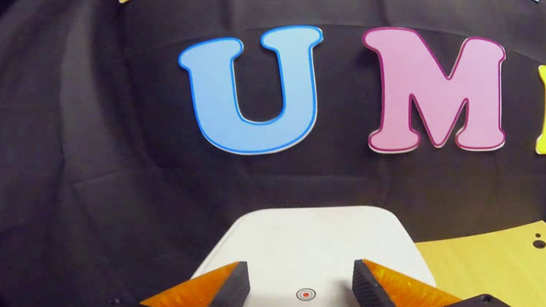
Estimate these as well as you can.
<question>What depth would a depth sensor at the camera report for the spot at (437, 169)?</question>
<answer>44.3 cm</answer>
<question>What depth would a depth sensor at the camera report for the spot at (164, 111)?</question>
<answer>56.3 cm</answer>
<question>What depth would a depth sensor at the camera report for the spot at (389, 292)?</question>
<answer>8.7 cm</answer>
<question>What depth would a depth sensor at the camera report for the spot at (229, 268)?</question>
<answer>13.1 cm</answer>
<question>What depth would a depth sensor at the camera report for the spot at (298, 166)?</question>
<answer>52.7 cm</answer>
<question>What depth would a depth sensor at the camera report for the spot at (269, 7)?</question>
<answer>42.0 cm</answer>
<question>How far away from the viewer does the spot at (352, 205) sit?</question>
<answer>53.5 cm</answer>
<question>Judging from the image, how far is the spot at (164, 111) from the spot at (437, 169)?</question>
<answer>70.1 cm</answer>
